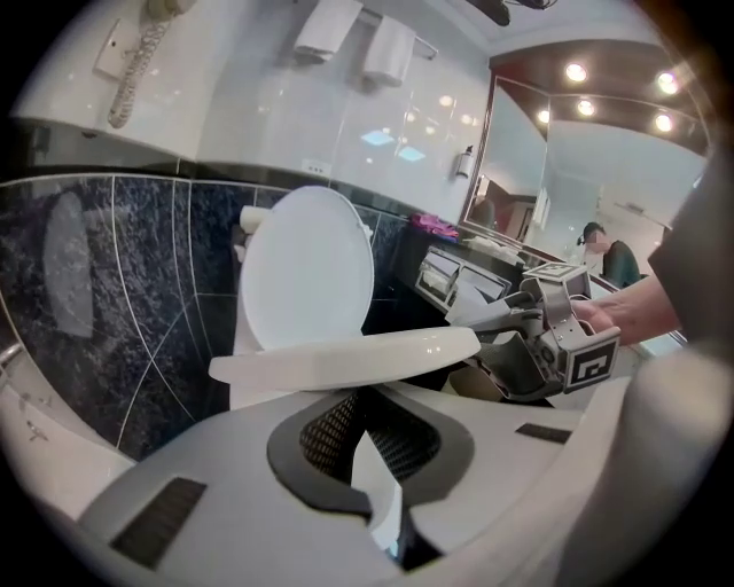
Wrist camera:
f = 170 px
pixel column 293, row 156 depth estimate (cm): 45.6
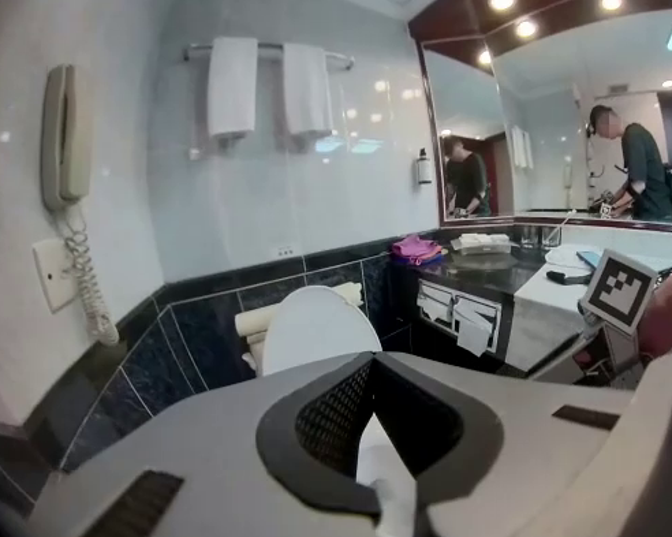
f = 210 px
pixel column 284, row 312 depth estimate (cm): 54.1
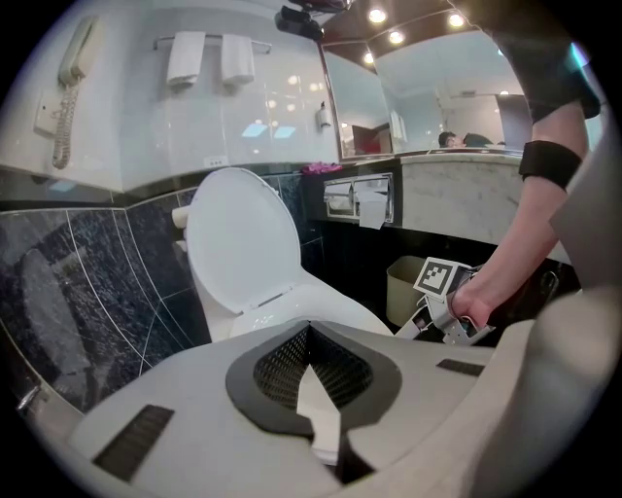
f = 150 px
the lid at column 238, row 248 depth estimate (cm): 43.1
